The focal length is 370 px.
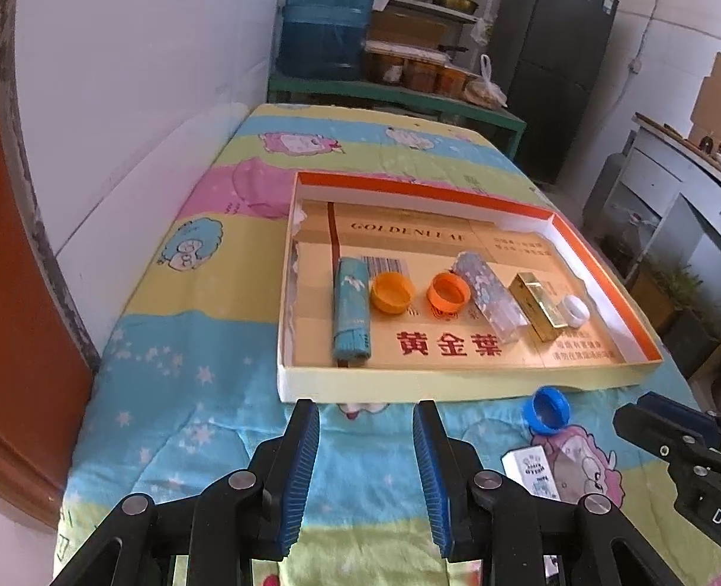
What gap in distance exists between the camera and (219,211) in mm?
319

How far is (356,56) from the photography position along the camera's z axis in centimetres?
92.5

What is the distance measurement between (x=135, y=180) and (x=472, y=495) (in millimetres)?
273

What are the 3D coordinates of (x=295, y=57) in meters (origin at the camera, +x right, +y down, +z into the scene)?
(-0.189, -0.685, 0.892)

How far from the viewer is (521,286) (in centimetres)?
28.3

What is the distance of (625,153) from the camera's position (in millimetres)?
1408

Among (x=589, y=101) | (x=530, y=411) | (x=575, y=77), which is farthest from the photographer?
(x=589, y=101)

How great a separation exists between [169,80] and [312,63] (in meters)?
0.815

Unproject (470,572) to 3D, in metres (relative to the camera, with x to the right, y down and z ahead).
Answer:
(0.053, 0.134, 0.132)

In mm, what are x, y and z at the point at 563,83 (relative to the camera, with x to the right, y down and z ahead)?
(1184, -1272, 1667)

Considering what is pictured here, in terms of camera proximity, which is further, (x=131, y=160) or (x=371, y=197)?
(x=371, y=197)

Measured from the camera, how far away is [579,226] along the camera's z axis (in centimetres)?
179.8

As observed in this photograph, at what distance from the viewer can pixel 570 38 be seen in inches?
57.56

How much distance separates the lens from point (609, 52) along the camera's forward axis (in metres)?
1.549

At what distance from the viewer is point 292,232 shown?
0.281 m

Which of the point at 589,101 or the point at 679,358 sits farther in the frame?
the point at 589,101

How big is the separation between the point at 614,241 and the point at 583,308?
4.771 feet

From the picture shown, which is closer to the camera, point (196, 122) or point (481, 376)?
point (481, 376)

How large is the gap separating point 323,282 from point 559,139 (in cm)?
232.3

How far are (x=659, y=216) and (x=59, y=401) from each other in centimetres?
164.8

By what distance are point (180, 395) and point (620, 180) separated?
1.722m

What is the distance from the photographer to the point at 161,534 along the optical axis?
0.193 ft

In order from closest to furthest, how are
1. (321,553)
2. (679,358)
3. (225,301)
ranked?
(321,553)
(225,301)
(679,358)
